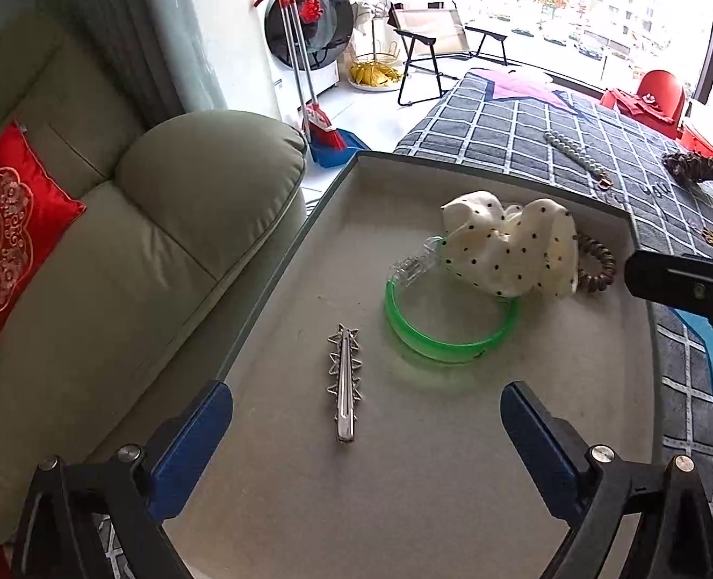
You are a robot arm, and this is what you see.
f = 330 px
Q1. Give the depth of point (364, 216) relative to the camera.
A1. 22.7 cm

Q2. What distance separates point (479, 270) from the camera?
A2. 16.1 cm

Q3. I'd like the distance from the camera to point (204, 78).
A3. 60.9 cm

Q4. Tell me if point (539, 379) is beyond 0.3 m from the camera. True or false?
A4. False

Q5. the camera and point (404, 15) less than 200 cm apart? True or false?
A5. True

